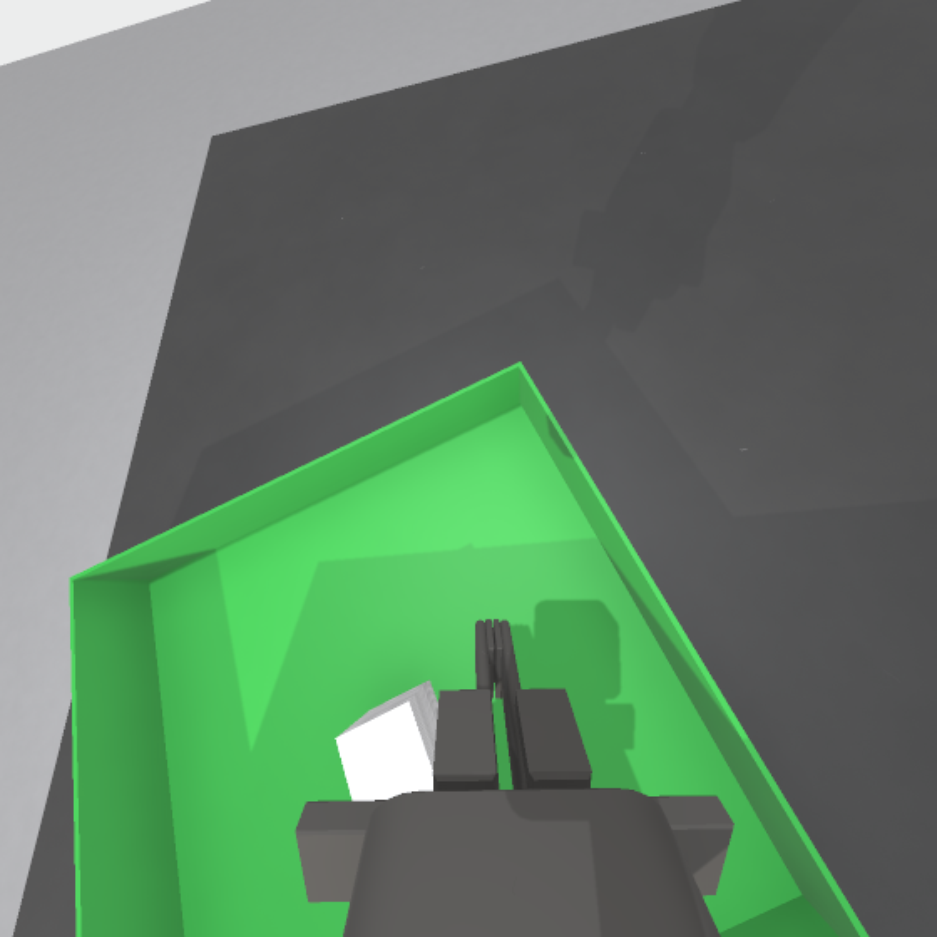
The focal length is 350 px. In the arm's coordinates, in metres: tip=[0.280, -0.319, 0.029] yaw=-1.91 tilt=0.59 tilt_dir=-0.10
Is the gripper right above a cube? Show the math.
Cube: pixel (392, 747)
Spot straight below the gripper: (504, 619)
Error right in the image ≈ -0.055 m
Error up in the image ≈ -0.054 m
Image right, in the arm's axes = (cos(yaw), sin(yaw)) = (cos(-1.91), sin(-1.91)) = (-0.333, -0.943)
Image up, in the arm's axes = (-sin(yaw), cos(yaw)) = (0.943, -0.333)
Move = error right × image right + error up × image up = -0.055 × (-0.333, -0.943) + (-0.054) × (0.943, -0.333) = (-0.033, 0.070) m
New position = tip + move = (0.280, -0.319) + (-0.033, 0.070) = (0.247, -0.249) m
Length of the move = √((-0.033)² + 0.070²) = 0.077 m
Lined up (within 0.02 m)? 0.077 ≥ 0.02, so no
